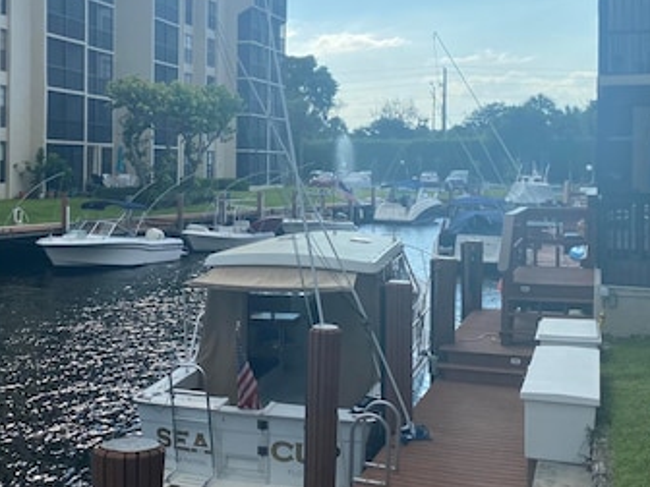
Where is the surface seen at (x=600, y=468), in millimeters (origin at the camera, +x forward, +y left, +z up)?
(9252, -2506, -2049)

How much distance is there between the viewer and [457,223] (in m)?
50.2

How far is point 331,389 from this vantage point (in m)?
9.52

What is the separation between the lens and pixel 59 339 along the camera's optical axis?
934 inches

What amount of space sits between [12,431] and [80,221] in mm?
28735

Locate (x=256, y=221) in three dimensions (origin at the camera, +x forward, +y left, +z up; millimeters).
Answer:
(51606, 3756, 1220)

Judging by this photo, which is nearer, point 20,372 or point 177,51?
point 20,372

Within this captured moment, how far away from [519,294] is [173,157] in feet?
167

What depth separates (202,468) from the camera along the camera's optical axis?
12381 millimetres

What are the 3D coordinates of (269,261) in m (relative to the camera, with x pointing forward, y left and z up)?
(13.47, 0.79, -0.25)

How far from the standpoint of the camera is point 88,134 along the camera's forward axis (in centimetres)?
5918

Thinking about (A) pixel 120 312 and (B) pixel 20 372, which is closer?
(B) pixel 20 372

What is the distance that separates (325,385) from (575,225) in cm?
2145

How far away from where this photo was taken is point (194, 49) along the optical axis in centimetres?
7626

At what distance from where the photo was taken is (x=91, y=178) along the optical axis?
5903 cm

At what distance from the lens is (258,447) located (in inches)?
478

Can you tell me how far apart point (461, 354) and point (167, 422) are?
6.18 meters

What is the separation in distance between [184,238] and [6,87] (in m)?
13.9

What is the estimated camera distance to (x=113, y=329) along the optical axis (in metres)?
25.4

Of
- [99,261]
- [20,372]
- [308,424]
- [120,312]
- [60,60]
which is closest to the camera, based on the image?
[308,424]

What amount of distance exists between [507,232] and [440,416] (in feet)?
20.3

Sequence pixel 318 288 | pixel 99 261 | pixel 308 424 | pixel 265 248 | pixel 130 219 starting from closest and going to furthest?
1. pixel 308 424
2. pixel 318 288
3. pixel 265 248
4. pixel 99 261
5. pixel 130 219

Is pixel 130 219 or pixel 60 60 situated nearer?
pixel 130 219
